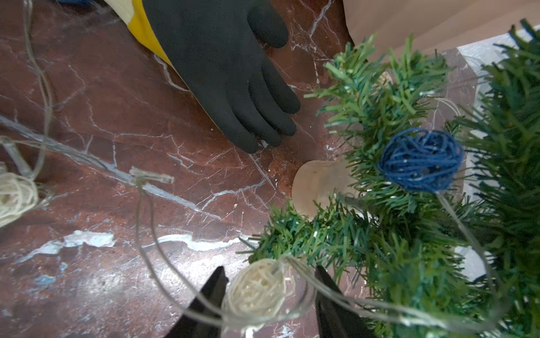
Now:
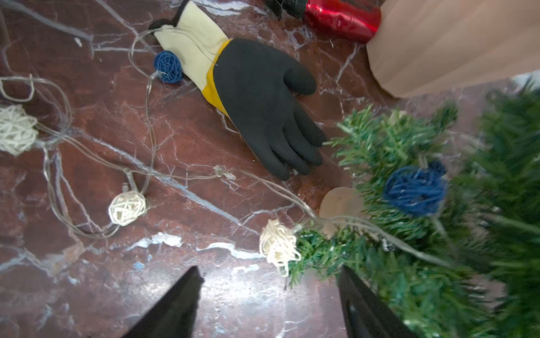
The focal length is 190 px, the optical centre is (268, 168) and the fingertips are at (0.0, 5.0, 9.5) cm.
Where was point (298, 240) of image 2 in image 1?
[273, 227]
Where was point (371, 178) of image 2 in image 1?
[365, 142]
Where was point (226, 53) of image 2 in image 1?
out of view
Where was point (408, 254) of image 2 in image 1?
[398, 231]
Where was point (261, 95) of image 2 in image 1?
[218, 40]
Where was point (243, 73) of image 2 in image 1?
[191, 3]
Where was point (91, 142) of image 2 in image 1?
out of view
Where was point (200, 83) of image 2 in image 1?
[124, 13]
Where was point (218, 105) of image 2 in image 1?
[156, 49]
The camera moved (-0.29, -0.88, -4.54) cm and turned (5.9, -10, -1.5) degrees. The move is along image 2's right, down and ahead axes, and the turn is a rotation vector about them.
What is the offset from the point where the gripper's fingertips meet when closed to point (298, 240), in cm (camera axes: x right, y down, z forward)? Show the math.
Same point in image 1: (273, 227)
Lens distortion: small, but non-square pixels can throw off triangulation
Estimated depth: about 15.2 cm
Right of the camera: about 2.4 cm
Down from the camera: about 5.4 cm
From the fingertips = (right, down, depth) - fingertips = (2.4, 5.4, 15.2) - (0.0, 5.0, 9.5) = (2.4, 0.4, 5.7) cm
Would the fingertips close on that exact spot? no
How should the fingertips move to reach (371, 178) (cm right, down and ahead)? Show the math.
Same point in image 1: (365, 142)
Lens distortion: small
Corrected for the turn = (365, 142) rotated by (-5.9, 10, 1.5) degrees = (411, 163)
Disparity in x = 411 - 371 = 40 px
Pixels from centre = 411 - 268 = 143 px
Depth = (focal length * move right - pixels from centre * move ahead) / disparity = (190 * (-0.29) - 143 * (-4.54)) / 40 = (-55.1 - (-649.22)) / 40 = 594.12 / 40 = 14.9 cm
Right of the camera = (x - centre x) * depth / focal length = (371 - 268) * 14.9 / 190 = 8.1 cm
Down from the camera = (y - centre y) * depth / focal length = (178 - 168) * 14.9 / 190 = 0.8 cm
From the fingertips = (right, down, depth) - fingertips = (8.1, 0.8, 14.9) - (0.0, 5.0, 9.5) = (8.1, -4.2, 5.4) cm
Would the fingertips close on that exact spot? no
